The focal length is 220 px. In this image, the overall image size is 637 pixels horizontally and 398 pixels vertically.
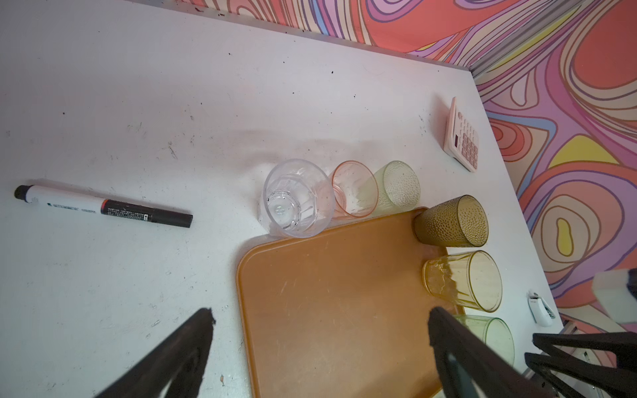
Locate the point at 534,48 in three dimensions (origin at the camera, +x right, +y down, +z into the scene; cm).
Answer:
(57.8, -37.1, 60.0)

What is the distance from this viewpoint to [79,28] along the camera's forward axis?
0.269 m

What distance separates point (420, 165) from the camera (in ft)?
1.569

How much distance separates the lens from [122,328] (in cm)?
22.4

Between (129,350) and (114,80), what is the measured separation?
0.943 feet

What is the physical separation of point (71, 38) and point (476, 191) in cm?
74.8

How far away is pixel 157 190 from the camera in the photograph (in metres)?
0.263

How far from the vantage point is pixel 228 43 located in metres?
0.349

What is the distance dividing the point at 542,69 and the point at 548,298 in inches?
22.00

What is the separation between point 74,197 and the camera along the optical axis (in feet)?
0.724

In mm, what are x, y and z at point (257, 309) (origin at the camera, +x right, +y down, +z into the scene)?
(-78, 132, 276)

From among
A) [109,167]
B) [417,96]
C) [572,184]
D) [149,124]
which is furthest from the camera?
[572,184]

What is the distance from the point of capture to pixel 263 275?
289 mm

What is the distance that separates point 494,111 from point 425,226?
1.831 feet

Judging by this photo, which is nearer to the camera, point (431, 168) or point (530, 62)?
point (431, 168)

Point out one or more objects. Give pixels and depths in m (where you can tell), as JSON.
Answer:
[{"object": "amber glass", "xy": [461, 279]}, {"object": "olive-brown glass", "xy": [452, 220]}, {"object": "tray", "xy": [327, 310], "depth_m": 0.314}, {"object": "white table", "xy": [138, 103], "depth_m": 0.277}, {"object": "black-and-white marker", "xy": [103, 206], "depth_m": 0.228}]

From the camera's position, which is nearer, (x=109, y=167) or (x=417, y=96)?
(x=109, y=167)

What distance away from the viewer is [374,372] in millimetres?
322
